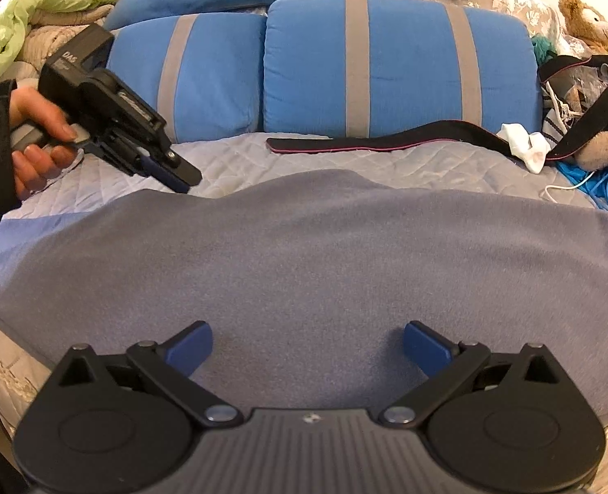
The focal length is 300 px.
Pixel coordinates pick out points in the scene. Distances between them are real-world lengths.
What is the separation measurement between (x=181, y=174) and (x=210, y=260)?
0.364 feet

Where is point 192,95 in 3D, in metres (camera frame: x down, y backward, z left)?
(-0.313, -0.542, 0.230)

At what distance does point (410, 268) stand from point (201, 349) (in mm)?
129

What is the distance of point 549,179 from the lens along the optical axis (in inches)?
14.29

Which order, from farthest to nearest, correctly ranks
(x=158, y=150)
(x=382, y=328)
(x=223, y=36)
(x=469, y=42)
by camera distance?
(x=223, y=36)
(x=469, y=42)
(x=158, y=150)
(x=382, y=328)

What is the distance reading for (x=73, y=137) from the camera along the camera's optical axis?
184 mm

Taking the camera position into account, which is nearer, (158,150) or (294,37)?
(158,150)

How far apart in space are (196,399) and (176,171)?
234 millimetres

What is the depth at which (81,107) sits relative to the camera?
0.185 m

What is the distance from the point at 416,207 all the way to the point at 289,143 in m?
0.321

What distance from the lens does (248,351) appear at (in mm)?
143

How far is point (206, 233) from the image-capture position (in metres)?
0.210

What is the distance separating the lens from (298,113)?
1.772 ft

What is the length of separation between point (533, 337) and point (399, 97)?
0.489m

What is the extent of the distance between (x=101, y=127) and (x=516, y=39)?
0.738 metres

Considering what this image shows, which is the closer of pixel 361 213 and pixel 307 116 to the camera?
pixel 361 213

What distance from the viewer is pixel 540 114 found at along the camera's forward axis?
1.450ft

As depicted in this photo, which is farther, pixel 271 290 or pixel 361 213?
pixel 361 213

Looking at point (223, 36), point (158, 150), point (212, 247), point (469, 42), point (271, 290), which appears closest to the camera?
point (271, 290)

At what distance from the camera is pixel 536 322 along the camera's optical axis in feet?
0.443

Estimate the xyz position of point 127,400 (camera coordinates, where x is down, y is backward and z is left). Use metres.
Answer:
(0.034, -0.054, 0.040)

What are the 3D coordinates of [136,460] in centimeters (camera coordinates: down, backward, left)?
(3.7, -3.7, 3.0)

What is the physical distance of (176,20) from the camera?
51.4cm
